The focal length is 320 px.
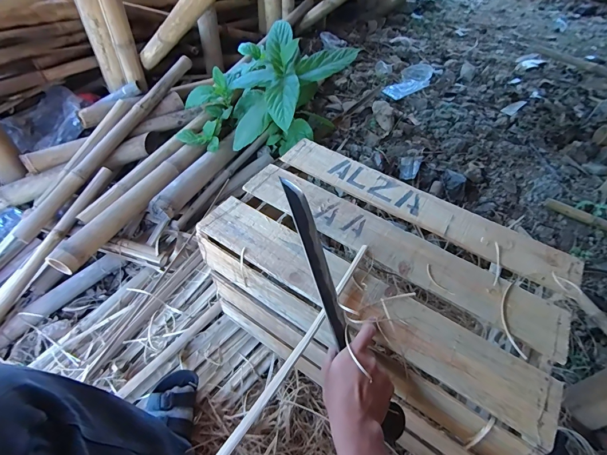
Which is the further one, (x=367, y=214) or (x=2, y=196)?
(x=2, y=196)

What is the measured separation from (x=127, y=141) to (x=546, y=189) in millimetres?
1530

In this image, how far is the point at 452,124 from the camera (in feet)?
4.786

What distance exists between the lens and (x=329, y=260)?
53.6cm

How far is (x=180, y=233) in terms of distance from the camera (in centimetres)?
94.8

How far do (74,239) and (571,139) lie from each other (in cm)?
190.2

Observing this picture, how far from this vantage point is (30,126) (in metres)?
1.271

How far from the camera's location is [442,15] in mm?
2291

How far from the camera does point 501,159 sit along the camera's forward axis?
1332 millimetres

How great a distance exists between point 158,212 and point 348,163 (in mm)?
573

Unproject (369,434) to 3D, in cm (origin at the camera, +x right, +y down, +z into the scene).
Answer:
(7.6, 23.7, 36.7)

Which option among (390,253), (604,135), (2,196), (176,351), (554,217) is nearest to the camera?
(390,253)

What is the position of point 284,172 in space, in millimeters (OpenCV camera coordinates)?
(-41, -117, 680)

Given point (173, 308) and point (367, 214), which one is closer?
point (367, 214)

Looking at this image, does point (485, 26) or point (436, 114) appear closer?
point (436, 114)

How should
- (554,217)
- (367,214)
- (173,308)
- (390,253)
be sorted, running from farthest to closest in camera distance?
(554,217) > (173,308) > (367,214) > (390,253)

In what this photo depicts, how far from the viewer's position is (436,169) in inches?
50.54

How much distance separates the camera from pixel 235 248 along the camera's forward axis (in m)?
0.553

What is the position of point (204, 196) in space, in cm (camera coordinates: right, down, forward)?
(-31.9, -9.9, 103.8)

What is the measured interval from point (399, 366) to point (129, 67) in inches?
52.70

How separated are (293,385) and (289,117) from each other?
27.72 inches

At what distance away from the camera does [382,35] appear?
1985mm

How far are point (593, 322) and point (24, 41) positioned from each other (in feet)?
6.672
